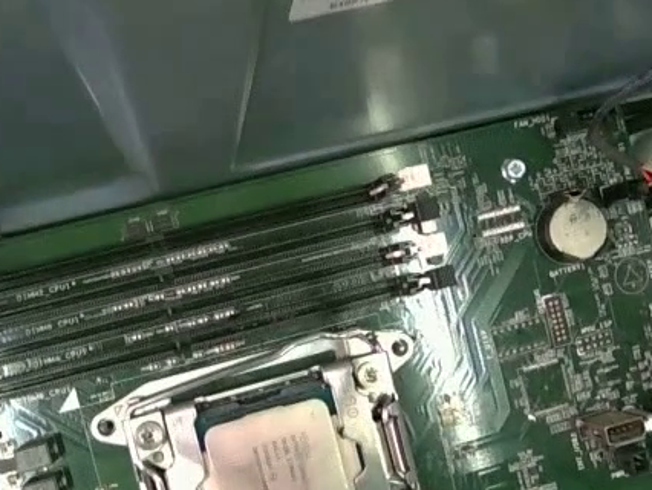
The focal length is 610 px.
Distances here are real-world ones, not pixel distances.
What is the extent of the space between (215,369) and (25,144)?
0.305 ft

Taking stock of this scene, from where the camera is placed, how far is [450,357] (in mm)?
198

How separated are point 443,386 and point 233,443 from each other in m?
0.070

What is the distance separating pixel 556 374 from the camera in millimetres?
205

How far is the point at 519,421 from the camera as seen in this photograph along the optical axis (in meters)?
0.201

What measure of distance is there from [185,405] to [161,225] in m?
0.055

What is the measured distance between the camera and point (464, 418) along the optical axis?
0.197m

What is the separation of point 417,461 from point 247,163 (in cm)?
10.8

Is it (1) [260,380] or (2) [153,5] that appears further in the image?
(1) [260,380]

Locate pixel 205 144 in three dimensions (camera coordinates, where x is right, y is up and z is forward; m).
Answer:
(-0.029, 0.024, 0.145)

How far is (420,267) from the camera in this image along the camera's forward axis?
0.189 meters

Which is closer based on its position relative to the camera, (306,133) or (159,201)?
(306,133)

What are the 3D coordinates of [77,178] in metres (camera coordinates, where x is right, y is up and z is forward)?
(-0.061, 0.016, 0.146)

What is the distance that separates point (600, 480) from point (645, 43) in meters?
0.135

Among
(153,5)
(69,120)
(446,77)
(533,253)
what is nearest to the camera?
(153,5)

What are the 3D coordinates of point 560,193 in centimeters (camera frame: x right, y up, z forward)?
(7.6, 1.6, 20.8)

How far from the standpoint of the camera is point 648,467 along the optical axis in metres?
0.203

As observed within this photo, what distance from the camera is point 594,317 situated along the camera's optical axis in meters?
0.210

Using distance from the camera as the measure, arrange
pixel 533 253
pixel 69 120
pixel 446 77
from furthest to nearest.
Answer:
pixel 533 253 > pixel 446 77 > pixel 69 120

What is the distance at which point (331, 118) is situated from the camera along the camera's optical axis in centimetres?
15.3

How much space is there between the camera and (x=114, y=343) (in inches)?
6.95

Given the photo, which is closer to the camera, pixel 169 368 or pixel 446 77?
pixel 446 77

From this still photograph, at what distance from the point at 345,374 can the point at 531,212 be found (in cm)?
8.3
